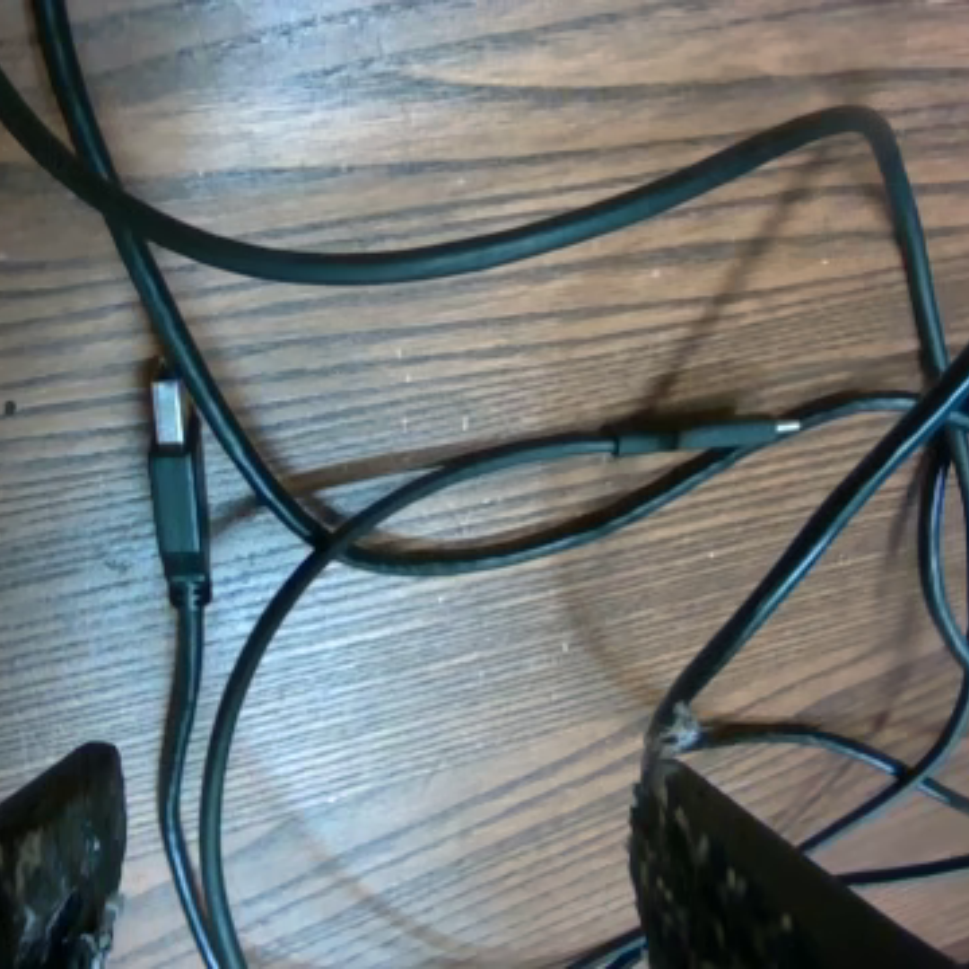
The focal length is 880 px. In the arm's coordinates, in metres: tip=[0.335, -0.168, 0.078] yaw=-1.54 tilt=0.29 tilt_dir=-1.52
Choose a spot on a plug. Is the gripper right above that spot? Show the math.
Plug: pixel (170, 485)
Going straight down, the gripper lands at: (265, 480)
Gap right in the picture: about -0.017 m
Gap up in the picture: about 0.001 m
Picture right, in the arm's axes = (cos(yaw), sin(yaw)) = (cos(-1.54), sin(-1.54)) = (0.031, -1.000)
Picture up, in the arm's axes = (-sin(yaw), cos(yaw)) = (1.000, 0.031)
Move = gap right * picture right + gap up * picture up = -0.017 * (0.031, -1.000) + 0.001 * (1.000, 0.031) = (0.000, 0.017) m
New position = tip + move = (0.335, -0.168) + (0.000, 0.017) = (0.335, -0.151) m
Length of the move = sqrt(0.000^2 + 0.017^2) = 0.017 m
Lined up (within 0.02 m)? 0.017 < 0.02, so yes
